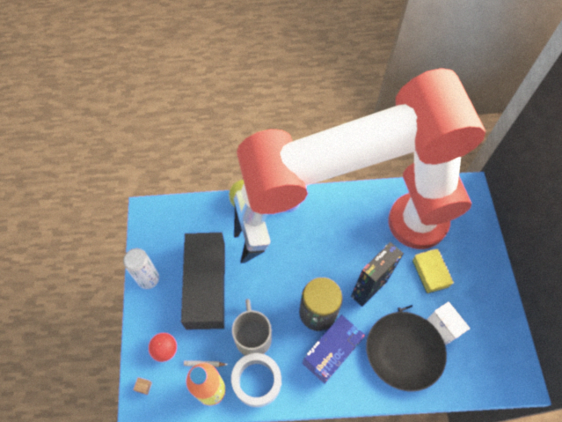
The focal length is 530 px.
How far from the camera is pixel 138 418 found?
3.629 ft

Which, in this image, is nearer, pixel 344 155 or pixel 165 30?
pixel 344 155

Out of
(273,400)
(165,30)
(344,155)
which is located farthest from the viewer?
(165,30)

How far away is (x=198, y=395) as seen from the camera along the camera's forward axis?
3.243 ft

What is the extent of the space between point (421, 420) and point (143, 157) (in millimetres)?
1452

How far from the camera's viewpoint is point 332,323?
1173 millimetres

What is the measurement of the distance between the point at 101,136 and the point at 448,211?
64.18 inches

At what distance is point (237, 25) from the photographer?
253.6cm

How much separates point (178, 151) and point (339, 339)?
1348 millimetres

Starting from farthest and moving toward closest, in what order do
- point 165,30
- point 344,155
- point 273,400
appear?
point 165,30 > point 273,400 > point 344,155

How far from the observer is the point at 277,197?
36.43 inches

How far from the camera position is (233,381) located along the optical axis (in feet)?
3.596

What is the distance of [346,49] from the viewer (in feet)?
8.100

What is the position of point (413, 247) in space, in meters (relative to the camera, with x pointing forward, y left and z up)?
(1.269, -0.309, -0.084)

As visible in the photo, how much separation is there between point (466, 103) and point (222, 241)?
61.3 centimetres

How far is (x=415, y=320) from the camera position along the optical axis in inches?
46.60

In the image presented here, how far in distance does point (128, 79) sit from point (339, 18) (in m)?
1.039

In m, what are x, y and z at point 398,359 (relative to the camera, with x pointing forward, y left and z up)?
(1.163, -0.252, -0.319)

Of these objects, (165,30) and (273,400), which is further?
(165,30)

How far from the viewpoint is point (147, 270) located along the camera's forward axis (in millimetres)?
1143

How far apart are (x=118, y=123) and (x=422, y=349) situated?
5.445 ft

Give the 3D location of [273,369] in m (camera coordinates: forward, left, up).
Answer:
(1.108, 0.015, -0.330)
